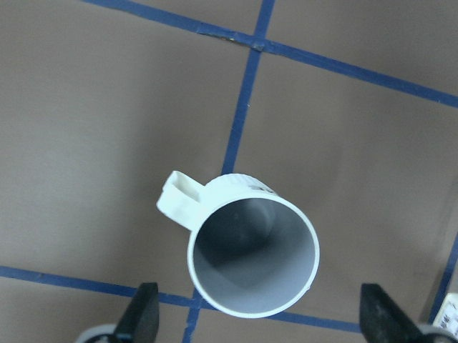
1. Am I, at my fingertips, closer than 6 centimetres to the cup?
No.
